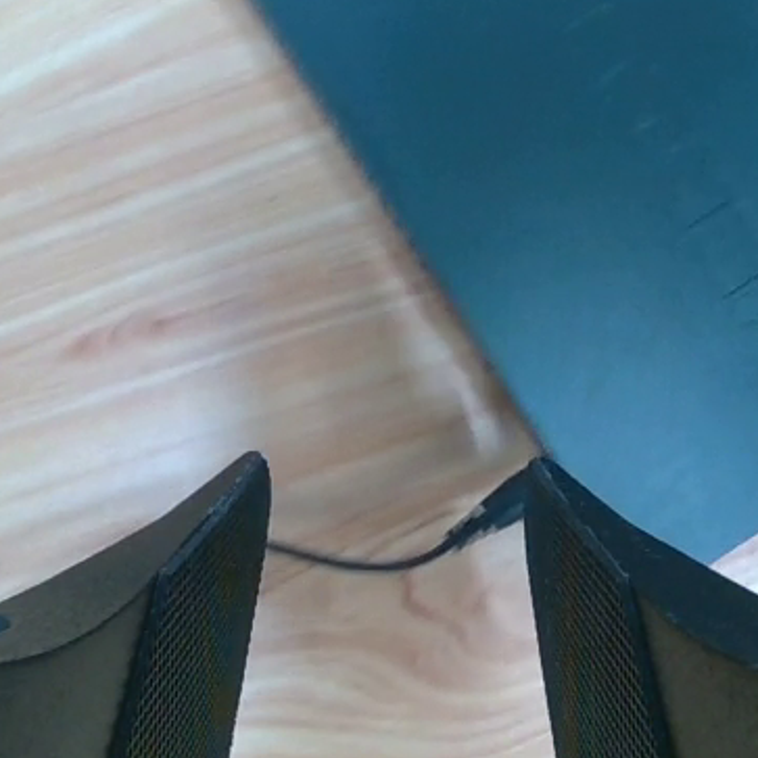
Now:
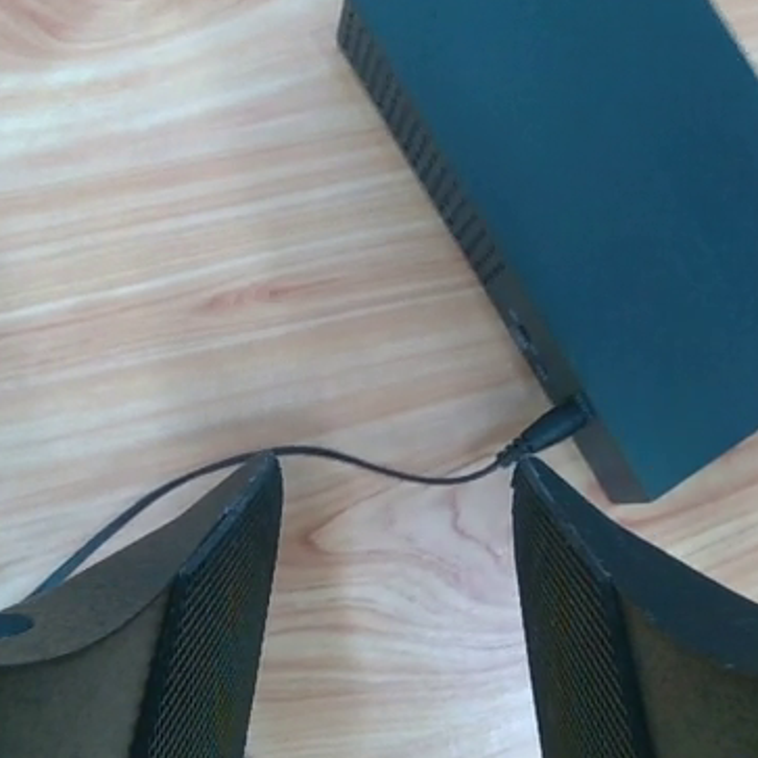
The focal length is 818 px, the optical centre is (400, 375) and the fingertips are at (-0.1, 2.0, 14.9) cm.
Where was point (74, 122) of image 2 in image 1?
out of view
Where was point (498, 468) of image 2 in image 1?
[450, 548]
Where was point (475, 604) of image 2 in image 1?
[436, 691]
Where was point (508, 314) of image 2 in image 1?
[461, 336]
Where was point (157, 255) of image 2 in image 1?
[6, 289]
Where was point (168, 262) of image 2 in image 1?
[20, 296]
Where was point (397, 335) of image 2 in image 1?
[320, 367]
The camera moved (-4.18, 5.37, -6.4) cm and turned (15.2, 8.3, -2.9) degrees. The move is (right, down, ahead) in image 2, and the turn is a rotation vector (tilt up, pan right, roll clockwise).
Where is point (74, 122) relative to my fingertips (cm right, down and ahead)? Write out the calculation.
Match in image 1: out of view, so can't triangulate
Depth by eye ≈ 22.4 cm
Right of the camera = (x − centre x) × depth / focal length = (74 − 400) × 22.4 / 818 = -8.9 cm
Down from the camera = (y − centre y) × depth / focal length = (122 − 375) × 22.4 / 818 = -6.9 cm
From the fingertips = (right, down, depth) − fingertips = (-8.9, -6.9, 22.4) − (-0.1, 2.0, 14.9) = (-8.8, -8.9, 7.5) cm
Between the fingers? no
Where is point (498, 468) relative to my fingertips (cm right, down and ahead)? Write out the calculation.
Match in image 1: (450, 548)
Lens distortion: small
With the camera's turn undone = (450, 548) rotated by (-15.2, -8.3, 2.9) degrees = (314, 795)
Parallax in y = 795 − 468 = 327 px
Pixels from centre = 795 − 375 = 420 px
Depth = (focal length × move down − pixels from centre × move ahead) / parallax = (818 × 5.37 − 420 × (-6.4)) / 327 = (4392.66 − (-2688)) / 327 = 7080.66 / 327 = 21.7 cm
Right of the camera = (x − centre x) × depth / focal length = (498 − 400) × 21.7 / 818 = 2.6 cm
Down from the camera = (y − centre y) × depth / focal length = (468 − 375) × 21.7 / 818 = 2.5 cm
From the fingertips = (right, down, depth) − fingertips = (2.6, 2.5, 21.7) − (-0.1, 2.0, 14.9) = (2.7, 0.5, 6.8) cm
Between the fingers? no
